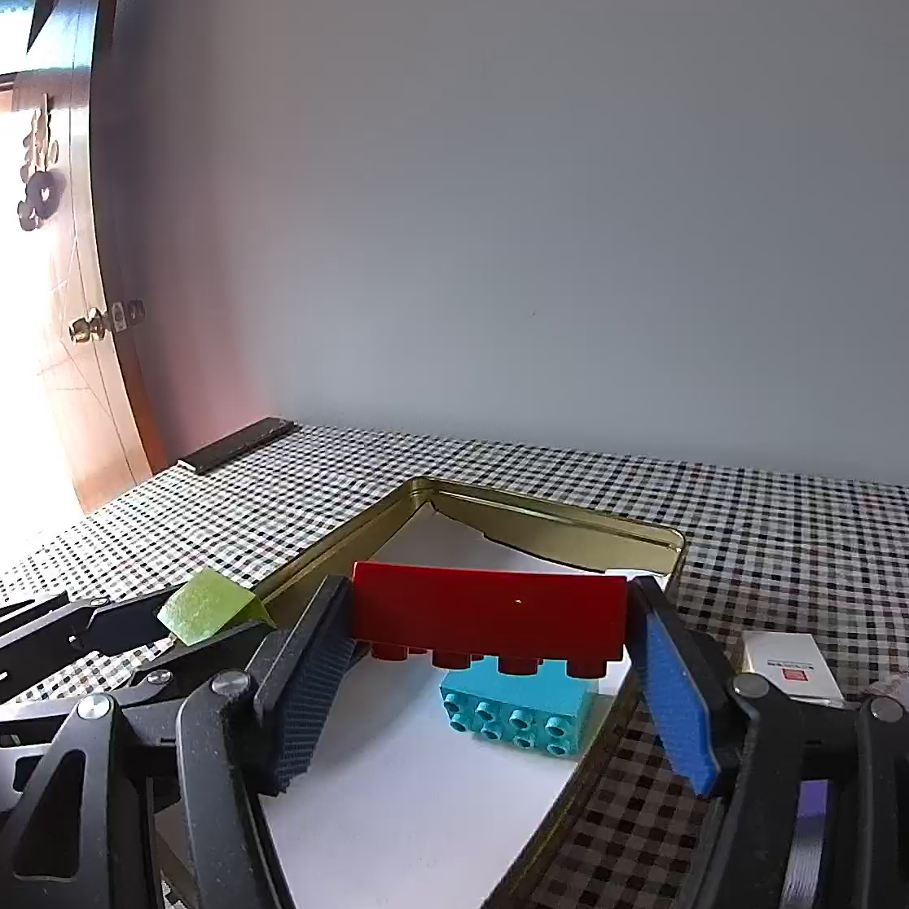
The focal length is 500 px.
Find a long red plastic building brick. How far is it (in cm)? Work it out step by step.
Location: (461, 614)
Endpoints: (485, 655), (490, 570)
Apparent size = √((490 - 485)² + (655 - 570)²) = 85 px
Actual size ≈ 1.8 cm
Distance = focal length · actual size / apparent size = 500 · 1.8 / 85 = 10.6 cm
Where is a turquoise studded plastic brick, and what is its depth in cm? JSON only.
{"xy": [542, 710], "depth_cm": 18.1}
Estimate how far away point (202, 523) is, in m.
0.420
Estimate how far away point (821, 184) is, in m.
0.300
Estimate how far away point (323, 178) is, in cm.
52.0
